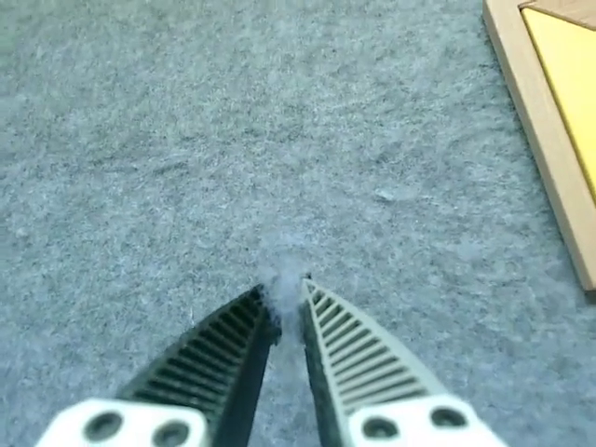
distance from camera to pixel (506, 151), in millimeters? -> 161 mm
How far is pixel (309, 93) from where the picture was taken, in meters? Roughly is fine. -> 0.19 m
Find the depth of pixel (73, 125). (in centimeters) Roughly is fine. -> 22 cm
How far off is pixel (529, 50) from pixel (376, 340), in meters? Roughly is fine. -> 0.13 m
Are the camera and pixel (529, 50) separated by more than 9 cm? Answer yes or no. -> Yes
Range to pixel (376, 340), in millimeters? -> 99 mm
